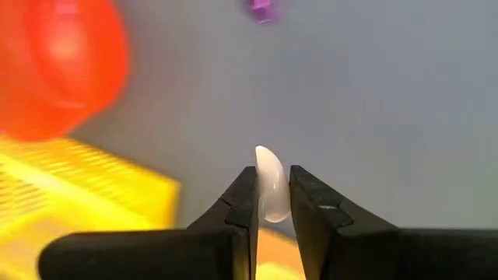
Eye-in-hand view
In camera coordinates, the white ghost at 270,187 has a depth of 99 mm.
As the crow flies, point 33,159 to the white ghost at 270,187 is 158 mm.
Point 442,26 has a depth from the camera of 119 mm.
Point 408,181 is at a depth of 146 mm.
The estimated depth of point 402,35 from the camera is 124 mm.
